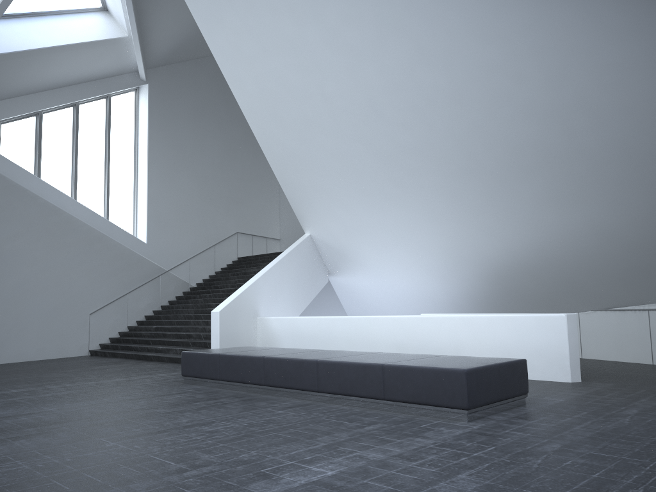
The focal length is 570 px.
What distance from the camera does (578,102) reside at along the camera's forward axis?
890 centimetres

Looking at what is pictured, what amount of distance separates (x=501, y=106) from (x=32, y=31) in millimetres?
12403

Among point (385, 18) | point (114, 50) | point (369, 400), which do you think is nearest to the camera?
point (369, 400)

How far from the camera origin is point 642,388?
8.25 meters

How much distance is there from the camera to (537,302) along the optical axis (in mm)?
13836

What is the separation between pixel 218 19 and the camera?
41.6 feet

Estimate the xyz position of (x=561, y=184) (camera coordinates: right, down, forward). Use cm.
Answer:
(429, -114, 1043)

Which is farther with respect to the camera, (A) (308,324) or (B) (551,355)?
(A) (308,324)

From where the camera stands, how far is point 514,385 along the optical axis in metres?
6.92

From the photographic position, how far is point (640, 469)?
4269 mm

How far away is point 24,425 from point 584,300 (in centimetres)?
1112

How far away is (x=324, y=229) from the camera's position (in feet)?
58.0

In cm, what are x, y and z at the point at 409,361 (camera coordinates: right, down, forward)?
(103, 146, 719)

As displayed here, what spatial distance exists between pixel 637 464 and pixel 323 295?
69.2 feet

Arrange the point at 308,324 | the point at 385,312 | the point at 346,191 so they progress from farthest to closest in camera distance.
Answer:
the point at 385,312, the point at 346,191, the point at 308,324

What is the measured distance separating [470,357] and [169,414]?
12.9 ft

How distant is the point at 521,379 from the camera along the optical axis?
7061 millimetres

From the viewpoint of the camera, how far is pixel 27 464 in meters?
4.86

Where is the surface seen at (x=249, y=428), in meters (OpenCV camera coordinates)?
(-0.85, 1.96, 6.12)

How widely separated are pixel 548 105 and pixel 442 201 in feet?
13.2

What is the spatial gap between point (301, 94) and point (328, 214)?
4548mm

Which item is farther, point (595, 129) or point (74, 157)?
point (74, 157)

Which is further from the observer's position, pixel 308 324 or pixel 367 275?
pixel 367 275
